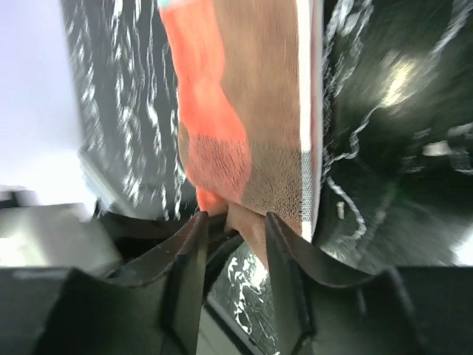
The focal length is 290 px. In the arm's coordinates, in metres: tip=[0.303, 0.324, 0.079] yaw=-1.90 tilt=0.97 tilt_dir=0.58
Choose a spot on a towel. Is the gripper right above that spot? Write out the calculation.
Towel: pixel (244, 53)
Going straight down, the gripper lands at: (299, 193)
Offset right in the picture: about -0.048 m
Offset up in the picture: about 0.084 m
Picture right, in the arm's axes = (cos(yaw), sin(yaw)) = (cos(-1.90), sin(-1.90)) = (-0.323, -0.946)
Picture up, in the arm's axes = (-sin(yaw), cos(yaw)) = (0.946, -0.323)
Move = offset right * picture right + offset up * picture up = -0.048 * (-0.323, -0.946) + 0.084 * (0.946, -0.323) = (0.095, 0.018) m
Target = tip + move = (0.303, 0.324) + (0.095, 0.018) = (0.398, 0.342) m
Distance to move = sqrt(0.095^2 + 0.018^2) = 0.097 m
Lined up (within 0.02 m)? 0.097 >= 0.02, so no
